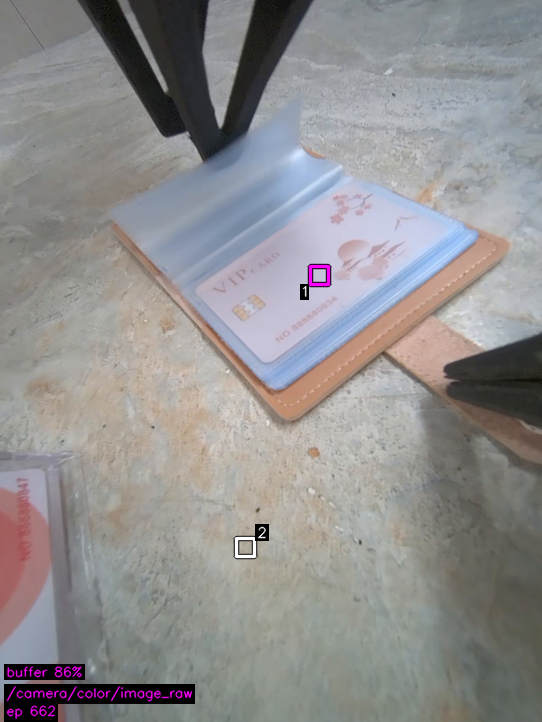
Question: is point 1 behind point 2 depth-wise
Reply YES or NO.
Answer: YES

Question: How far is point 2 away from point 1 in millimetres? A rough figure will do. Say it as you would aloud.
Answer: One hundred one millimetres

